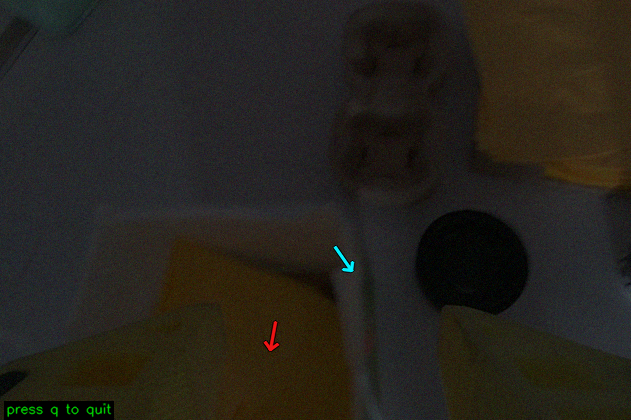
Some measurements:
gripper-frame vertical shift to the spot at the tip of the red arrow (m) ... 0.155 down
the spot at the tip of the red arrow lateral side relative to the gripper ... left
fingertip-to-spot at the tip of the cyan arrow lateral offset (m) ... 0.009 right
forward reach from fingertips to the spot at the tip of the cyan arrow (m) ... 0.080
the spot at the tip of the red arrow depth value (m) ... 0.278
